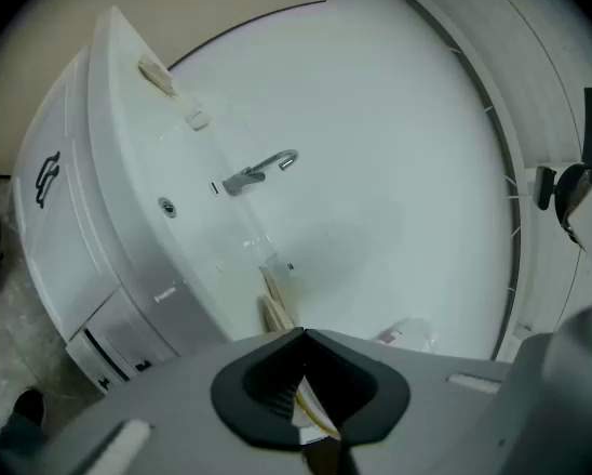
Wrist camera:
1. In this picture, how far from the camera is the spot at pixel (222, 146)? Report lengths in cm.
~56.3 centimeters
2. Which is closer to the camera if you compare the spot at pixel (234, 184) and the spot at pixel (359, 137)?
the spot at pixel (234, 184)
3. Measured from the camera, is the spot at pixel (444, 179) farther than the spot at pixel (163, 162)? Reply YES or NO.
YES
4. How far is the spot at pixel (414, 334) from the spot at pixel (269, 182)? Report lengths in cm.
~92.8 centimeters
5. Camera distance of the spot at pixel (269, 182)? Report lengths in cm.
~59.9 centimeters
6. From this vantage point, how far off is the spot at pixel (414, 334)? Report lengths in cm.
~58.1 centimeters
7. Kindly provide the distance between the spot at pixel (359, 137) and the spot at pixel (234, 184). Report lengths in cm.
~51.8 centimeters
